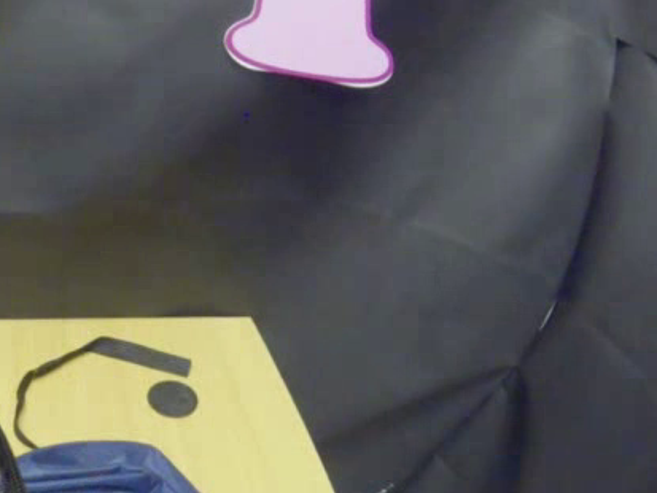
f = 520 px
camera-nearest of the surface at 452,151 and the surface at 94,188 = the surface at 94,188
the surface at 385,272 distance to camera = 671mm
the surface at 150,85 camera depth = 477mm
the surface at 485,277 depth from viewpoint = 722mm
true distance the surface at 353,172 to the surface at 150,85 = 238mm
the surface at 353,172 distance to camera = 599mm
